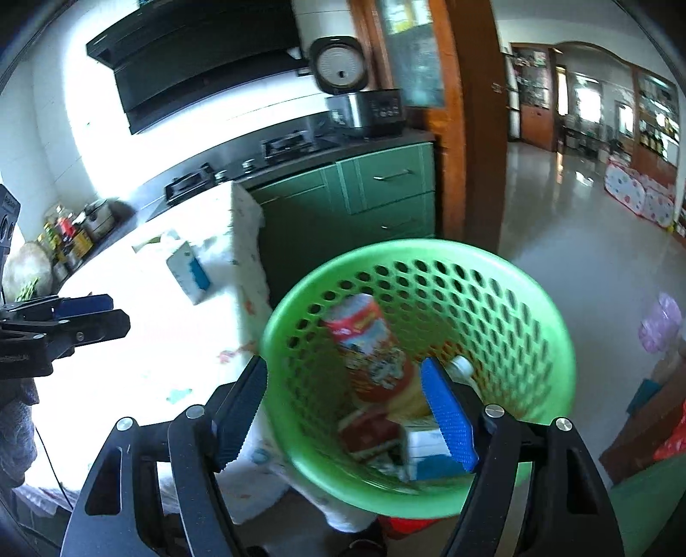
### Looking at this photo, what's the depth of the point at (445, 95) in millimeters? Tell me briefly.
Close to 705 millimeters.

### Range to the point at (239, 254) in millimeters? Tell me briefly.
355 millimeters.

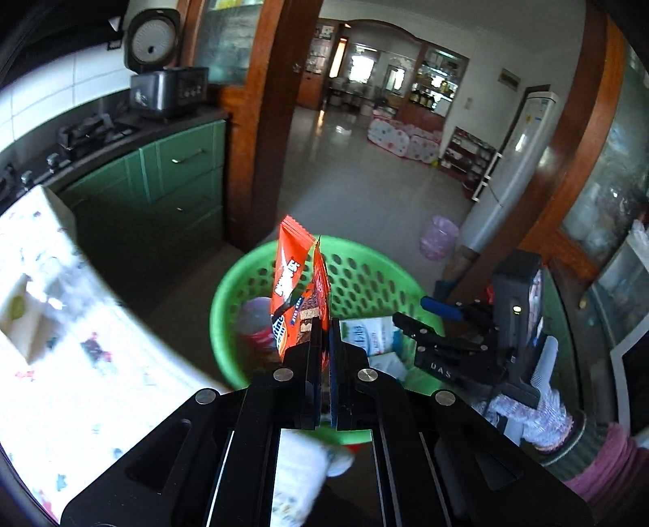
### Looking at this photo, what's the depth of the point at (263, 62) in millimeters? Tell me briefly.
Close to 678 millimeters.

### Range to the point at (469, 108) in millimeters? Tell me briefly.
2930 millimeters.

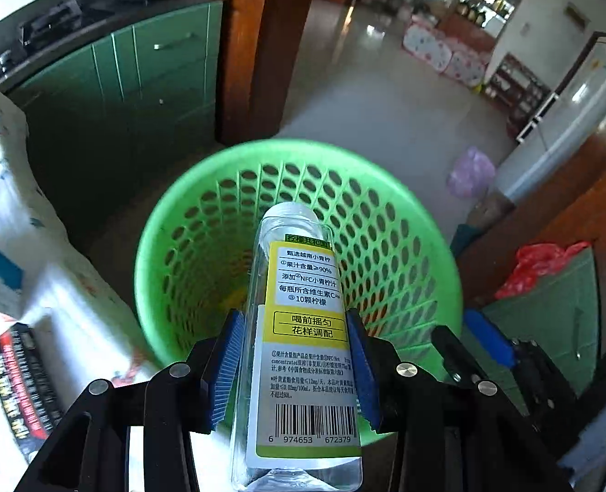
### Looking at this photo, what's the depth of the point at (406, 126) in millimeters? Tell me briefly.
Close to 1766 millimeters.

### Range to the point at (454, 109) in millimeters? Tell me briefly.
2226 millimeters.

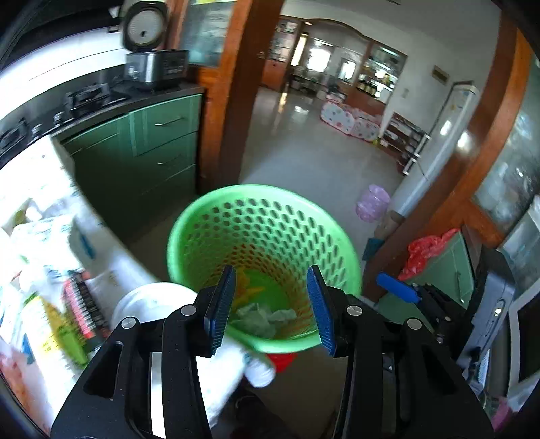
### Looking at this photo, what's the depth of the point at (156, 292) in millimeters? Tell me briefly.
Close to 170 millimeters.

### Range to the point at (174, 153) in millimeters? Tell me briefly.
955 millimeters.

